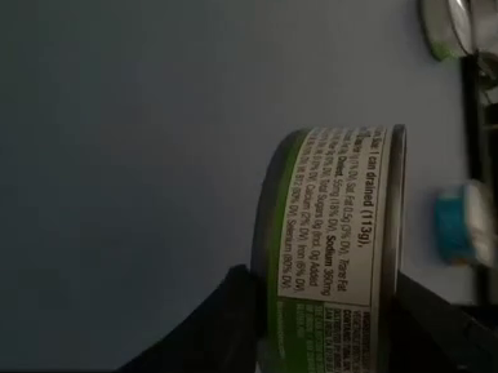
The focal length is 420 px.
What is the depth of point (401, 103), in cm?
38.7
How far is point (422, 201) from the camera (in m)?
0.394
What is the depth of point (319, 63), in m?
0.288
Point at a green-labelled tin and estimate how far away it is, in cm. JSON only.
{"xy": [330, 209], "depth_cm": 9.6}
